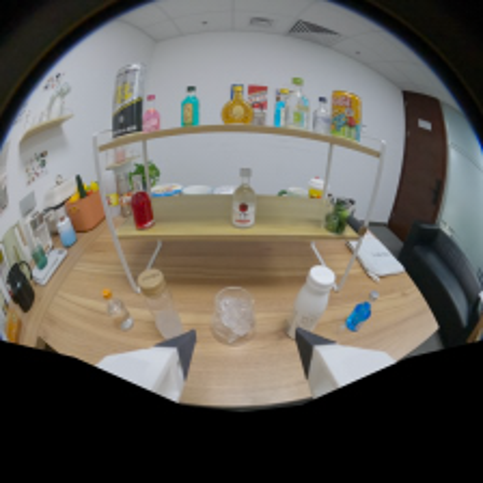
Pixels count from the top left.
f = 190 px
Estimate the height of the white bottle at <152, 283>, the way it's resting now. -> 14.4 cm
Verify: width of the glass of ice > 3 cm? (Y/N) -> Y
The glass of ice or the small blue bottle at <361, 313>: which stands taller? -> the small blue bottle
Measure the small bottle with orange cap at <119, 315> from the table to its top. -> 9.8 cm
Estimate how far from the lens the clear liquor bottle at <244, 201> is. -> 29.3 cm
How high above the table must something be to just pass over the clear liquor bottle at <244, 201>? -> 25.2 cm
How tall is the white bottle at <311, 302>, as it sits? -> 15.6 cm
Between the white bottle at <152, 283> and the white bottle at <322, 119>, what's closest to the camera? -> the white bottle at <152, 283>
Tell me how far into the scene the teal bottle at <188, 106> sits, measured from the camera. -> 28.6 cm
